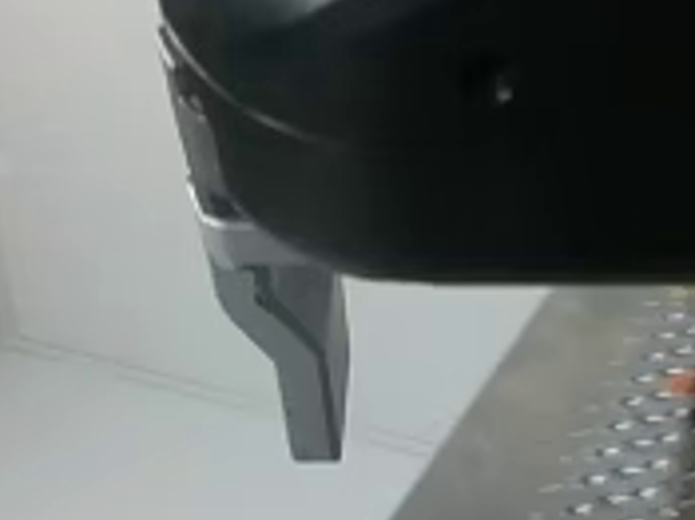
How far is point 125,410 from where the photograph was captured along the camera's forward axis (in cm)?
165.9

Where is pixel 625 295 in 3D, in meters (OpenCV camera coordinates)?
(0.136, 0.017, 0.581)

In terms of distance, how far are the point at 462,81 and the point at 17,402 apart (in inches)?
66.25

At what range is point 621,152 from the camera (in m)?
0.083

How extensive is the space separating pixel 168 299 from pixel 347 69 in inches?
61.33

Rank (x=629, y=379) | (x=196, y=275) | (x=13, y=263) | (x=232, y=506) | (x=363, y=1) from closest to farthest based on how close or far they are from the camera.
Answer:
1. (x=363, y=1)
2. (x=629, y=379)
3. (x=232, y=506)
4. (x=196, y=275)
5. (x=13, y=263)

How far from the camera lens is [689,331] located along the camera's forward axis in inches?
21.69

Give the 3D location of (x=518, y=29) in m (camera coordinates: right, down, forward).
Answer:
(0.011, -0.015, 0.077)

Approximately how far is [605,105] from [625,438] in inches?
16.40

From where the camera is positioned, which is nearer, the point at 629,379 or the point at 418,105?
the point at 418,105

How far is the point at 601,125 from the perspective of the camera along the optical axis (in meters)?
0.082

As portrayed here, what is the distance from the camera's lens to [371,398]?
153.8 cm

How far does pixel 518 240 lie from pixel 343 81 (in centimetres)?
1.8

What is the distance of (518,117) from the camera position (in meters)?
0.082

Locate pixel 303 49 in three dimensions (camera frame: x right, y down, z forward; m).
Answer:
(-0.003, -0.013, 0.080)

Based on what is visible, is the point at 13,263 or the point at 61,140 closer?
the point at 61,140

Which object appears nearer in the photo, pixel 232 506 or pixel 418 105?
pixel 418 105

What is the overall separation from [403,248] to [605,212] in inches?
0.60

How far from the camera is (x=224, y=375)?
1.637 meters

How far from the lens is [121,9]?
144.4cm

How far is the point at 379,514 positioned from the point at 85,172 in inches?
22.51

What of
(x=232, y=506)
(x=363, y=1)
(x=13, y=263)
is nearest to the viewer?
(x=363, y=1)

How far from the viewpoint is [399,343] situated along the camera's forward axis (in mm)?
1478
